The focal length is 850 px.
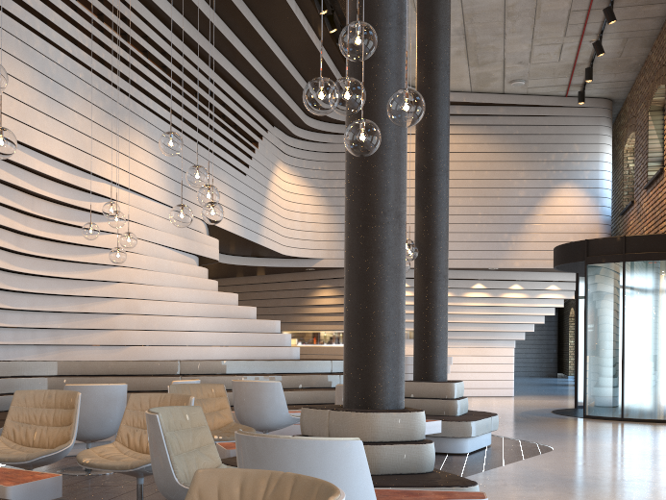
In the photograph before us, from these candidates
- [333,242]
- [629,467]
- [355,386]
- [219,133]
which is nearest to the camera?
[355,386]

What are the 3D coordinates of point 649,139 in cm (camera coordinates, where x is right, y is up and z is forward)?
(540, 184, 1532)

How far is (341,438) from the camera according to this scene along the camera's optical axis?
298 centimetres

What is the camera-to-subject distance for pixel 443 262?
31.1 feet

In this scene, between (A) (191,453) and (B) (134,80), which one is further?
(B) (134,80)

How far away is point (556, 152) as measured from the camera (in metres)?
17.9

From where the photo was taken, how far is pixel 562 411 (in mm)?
14680

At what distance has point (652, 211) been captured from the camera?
581 inches

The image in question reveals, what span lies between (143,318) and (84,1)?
3469mm

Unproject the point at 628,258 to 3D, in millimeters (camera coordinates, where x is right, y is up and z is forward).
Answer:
(4384, -148, 13073)

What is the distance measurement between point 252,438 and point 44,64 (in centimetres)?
599

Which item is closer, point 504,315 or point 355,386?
point 355,386

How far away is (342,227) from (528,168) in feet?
12.8

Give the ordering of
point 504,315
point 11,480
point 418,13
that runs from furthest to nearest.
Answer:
point 504,315 → point 418,13 → point 11,480

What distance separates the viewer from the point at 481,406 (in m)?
15.7

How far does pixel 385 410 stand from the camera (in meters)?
4.93

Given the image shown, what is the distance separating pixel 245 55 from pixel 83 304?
5416 millimetres

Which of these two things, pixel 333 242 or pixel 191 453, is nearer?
pixel 191 453

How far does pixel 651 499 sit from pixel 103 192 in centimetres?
615

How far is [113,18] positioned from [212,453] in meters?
6.62

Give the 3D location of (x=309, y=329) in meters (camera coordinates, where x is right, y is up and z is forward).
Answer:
(-0.51, -1.75, 18.71)

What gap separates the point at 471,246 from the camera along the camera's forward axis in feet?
57.6

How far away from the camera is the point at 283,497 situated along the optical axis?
81.0 inches
